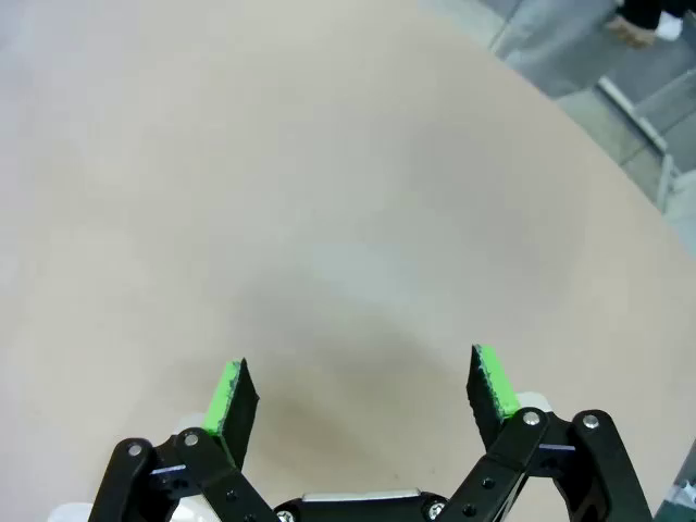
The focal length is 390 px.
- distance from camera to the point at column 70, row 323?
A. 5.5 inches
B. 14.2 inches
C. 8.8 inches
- C.
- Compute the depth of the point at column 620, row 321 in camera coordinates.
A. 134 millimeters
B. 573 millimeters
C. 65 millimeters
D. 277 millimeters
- D.
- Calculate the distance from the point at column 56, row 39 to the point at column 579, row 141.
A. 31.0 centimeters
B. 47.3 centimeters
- B.
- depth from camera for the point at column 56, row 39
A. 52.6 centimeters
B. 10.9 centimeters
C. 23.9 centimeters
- C.
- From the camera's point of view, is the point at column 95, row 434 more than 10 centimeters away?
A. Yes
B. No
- A.
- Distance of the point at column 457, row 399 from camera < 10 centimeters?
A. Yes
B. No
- B.
